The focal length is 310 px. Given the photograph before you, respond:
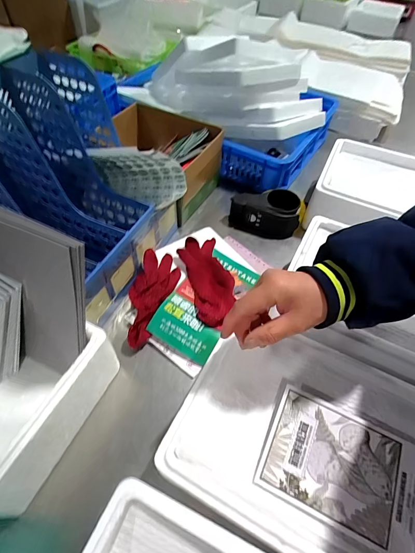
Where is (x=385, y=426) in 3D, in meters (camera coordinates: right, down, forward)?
(0.220, 0.185, 0.386)

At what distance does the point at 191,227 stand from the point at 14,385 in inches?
17.55

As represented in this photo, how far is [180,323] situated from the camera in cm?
53.4

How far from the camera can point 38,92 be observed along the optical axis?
0.485 meters

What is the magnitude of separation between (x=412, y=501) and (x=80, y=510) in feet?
1.338

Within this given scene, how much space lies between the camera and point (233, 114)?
2.494ft

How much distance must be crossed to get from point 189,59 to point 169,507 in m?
0.882

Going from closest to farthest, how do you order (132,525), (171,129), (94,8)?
(132,525), (171,129), (94,8)

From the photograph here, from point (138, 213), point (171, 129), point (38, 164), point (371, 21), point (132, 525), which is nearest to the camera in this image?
point (132, 525)

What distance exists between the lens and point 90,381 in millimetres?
436

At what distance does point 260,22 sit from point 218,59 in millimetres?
573

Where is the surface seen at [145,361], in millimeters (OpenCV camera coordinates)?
(-106, 145, 531)

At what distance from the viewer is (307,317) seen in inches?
12.32

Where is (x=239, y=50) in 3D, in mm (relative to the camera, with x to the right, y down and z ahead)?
(69, -489, 675)

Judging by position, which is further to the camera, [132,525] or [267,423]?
[267,423]

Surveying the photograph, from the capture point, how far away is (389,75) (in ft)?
3.398

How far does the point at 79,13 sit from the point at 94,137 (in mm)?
1602

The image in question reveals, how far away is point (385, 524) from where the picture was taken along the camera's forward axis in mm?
319

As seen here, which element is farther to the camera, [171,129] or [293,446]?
[171,129]

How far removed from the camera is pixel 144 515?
12.46 inches

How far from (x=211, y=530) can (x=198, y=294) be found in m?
0.336

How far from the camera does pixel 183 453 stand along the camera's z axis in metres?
0.342

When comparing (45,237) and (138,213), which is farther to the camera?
(138,213)
